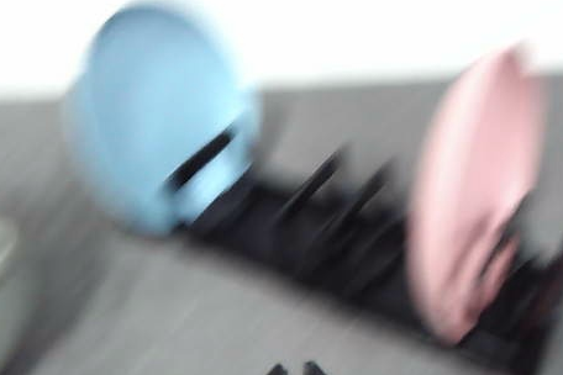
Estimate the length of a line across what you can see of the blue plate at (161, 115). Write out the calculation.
True size ≈ 18.0 cm
Edge pixels: (90, 45), (223, 192)
Size in the image = √((223 − 90)² + (192 − 45)²) = 198 px
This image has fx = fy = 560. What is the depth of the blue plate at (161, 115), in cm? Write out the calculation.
Depth = focal length × true size ÷ size in the image = 560 × 18.0 ÷ 198 = 50.9 cm
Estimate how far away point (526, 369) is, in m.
0.37
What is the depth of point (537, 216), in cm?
54.6
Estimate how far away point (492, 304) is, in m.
0.43
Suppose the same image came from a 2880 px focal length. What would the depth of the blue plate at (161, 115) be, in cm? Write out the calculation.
Depth = focal length × true size ÷ size in the image = 2880 × 18.0 ÷ 198 = 261.8 cm
